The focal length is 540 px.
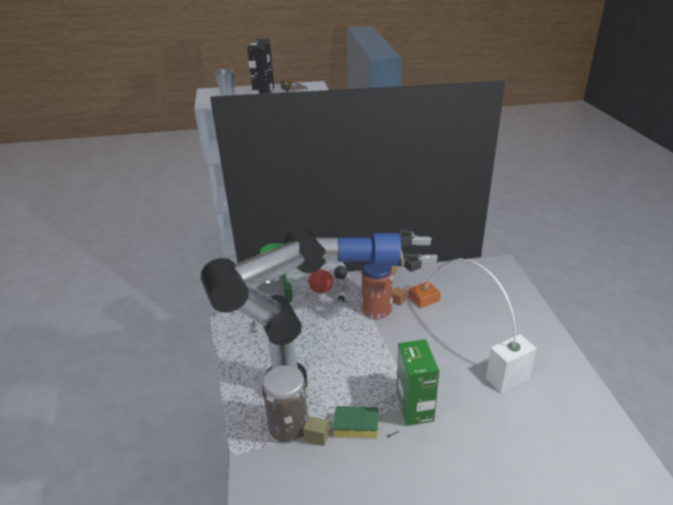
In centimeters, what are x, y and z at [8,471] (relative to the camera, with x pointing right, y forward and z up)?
(-106.3, 183.7, -71.2)

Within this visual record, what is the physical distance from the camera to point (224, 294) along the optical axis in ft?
3.28

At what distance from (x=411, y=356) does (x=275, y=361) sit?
0.957ft

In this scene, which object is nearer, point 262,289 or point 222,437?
point 262,289

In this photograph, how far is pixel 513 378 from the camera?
118.2 centimetres

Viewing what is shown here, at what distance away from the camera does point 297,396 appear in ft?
3.46

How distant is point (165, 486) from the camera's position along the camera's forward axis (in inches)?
69.24

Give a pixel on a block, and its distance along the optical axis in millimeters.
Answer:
[316, 431], 1083 millimeters

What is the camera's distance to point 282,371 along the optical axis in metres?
1.09

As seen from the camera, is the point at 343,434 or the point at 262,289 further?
the point at 262,289

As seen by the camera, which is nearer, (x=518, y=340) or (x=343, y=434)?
(x=343, y=434)

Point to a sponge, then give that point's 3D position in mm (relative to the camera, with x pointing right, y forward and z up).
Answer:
(356,422), at (41, 1111, -349)

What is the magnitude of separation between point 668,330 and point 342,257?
1.81 metres

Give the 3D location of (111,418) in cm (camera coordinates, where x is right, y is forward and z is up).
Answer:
(-80.2, 199.8, -59.5)

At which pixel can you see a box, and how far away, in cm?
(417,382), 106.0 cm

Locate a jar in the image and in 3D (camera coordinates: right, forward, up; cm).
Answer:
[377,291], at (10.3, 136.1, -9.8)

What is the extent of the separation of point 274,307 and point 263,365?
26.5 cm

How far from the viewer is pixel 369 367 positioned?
127.7cm

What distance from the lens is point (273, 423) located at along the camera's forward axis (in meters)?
1.08

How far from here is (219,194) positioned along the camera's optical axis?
283.4cm

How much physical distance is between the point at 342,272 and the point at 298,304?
0.16 meters
